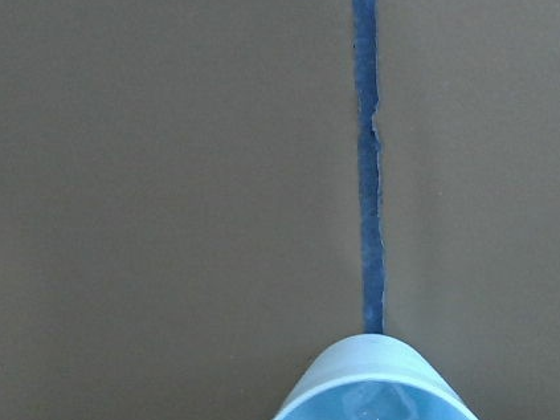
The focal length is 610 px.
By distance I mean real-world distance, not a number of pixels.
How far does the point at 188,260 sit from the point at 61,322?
0.062 m

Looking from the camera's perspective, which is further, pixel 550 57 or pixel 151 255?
pixel 151 255

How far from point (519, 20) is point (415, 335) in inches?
5.37

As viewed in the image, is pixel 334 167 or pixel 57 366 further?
pixel 57 366

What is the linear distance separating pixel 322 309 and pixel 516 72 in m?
0.126

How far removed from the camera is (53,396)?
27.5 cm

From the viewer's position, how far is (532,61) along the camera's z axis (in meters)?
0.240

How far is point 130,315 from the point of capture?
0.268 m

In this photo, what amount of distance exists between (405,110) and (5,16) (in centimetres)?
17.0

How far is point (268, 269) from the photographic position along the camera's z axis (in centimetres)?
26.0

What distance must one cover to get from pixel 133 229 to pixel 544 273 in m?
0.174

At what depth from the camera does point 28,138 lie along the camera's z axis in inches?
10.55

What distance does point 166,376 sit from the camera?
0.880 feet

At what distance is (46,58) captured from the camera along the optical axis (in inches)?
10.41

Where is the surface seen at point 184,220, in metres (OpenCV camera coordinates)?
(-0.040, 0.004, 0.262)

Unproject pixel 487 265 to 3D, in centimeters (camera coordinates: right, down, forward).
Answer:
(8.7, 2.3, 24.8)

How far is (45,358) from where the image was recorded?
27.4 centimetres

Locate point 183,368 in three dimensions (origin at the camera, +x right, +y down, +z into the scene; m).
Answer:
(-0.041, 0.068, 0.267)

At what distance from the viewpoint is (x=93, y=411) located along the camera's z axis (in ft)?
0.897

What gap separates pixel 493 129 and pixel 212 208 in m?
0.121

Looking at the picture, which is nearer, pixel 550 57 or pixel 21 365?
pixel 550 57
